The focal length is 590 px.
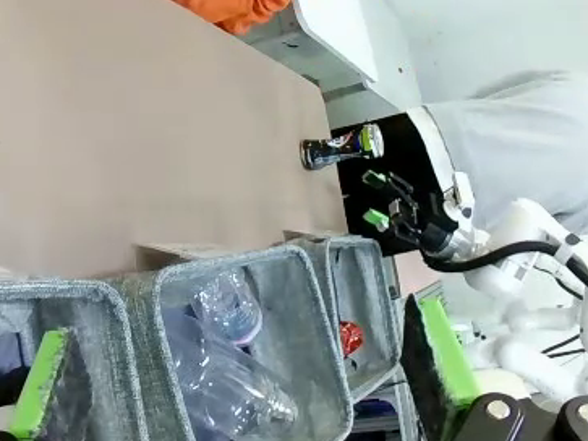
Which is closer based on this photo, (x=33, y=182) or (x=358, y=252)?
(x=33, y=182)

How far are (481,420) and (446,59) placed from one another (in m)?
4.137

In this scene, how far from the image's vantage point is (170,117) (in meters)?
0.634

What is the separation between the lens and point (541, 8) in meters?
3.631

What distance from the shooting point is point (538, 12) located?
144.15 inches

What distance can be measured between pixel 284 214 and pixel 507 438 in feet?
2.538

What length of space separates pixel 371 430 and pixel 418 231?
53.58 inches

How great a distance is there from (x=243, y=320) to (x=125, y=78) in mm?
303

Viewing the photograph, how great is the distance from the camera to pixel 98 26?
1.766 ft

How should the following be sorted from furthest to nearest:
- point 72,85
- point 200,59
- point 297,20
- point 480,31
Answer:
point 480,31 > point 297,20 > point 200,59 > point 72,85

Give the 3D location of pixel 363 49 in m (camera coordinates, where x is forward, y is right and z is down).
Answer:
(1.880, 0.239, -0.560)

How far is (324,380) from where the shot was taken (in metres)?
0.659

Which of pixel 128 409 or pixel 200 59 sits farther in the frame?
pixel 200 59

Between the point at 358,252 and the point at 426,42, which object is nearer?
the point at 358,252

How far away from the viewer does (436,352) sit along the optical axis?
0.118 m

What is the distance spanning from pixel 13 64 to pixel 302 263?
37.8 centimetres

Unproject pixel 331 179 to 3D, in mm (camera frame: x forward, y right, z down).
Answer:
(1091, 70, -76)

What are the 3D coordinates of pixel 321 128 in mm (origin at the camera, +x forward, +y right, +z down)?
(1110, 54, -173)

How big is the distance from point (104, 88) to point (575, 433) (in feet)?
1.718

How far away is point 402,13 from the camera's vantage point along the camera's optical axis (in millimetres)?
3682

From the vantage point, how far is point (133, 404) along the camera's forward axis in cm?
38.1

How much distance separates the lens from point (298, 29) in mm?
1446

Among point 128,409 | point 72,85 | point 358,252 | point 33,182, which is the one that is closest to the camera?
point 128,409
